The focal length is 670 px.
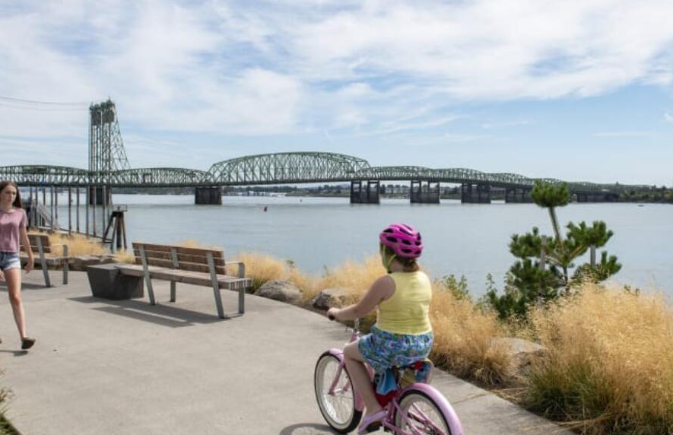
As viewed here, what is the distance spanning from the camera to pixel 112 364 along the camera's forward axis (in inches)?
258

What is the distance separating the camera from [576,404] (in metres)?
4.95

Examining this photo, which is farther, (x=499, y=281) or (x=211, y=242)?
(x=211, y=242)

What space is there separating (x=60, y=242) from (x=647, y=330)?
16.8 metres

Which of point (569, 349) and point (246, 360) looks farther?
point (246, 360)

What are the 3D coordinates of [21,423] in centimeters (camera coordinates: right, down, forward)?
(-225, 148, 495)

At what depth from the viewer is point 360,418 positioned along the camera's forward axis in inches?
182

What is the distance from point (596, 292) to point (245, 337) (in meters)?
3.86

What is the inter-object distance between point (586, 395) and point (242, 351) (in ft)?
11.7

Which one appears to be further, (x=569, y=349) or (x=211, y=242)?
(x=211, y=242)

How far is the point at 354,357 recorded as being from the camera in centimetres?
424

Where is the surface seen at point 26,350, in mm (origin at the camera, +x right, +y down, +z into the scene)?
(-3174, 1376, 7120)

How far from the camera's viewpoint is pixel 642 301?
19.0 feet

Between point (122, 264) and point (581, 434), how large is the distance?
28.3 ft

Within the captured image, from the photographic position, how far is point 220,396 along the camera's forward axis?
5526mm

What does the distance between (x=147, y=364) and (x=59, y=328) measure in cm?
225

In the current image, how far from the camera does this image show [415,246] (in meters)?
3.96

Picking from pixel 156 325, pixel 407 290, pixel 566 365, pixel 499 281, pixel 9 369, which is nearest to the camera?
pixel 407 290

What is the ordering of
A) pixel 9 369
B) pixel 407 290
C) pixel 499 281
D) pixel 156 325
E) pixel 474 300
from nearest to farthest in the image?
pixel 407 290 → pixel 9 369 → pixel 156 325 → pixel 474 300 → pixel 499 281

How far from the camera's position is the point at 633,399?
446 centimetres

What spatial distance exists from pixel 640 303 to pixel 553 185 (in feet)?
14.8

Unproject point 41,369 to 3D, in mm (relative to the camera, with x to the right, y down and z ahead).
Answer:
(-2733, 1413, 6422)

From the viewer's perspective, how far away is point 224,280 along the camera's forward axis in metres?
8.75
